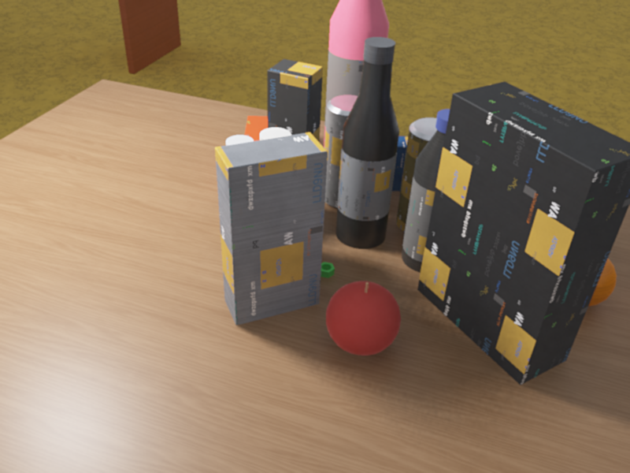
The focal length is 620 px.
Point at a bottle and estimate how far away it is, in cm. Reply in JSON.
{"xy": [368, 152], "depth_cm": 64.0}
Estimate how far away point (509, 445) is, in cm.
50.6
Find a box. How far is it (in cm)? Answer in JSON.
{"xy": [522, 224], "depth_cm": 50.0}
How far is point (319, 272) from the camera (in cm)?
60.9
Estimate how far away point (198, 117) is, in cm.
97.6
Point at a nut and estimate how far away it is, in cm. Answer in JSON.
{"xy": [328, 271], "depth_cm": 66.5}
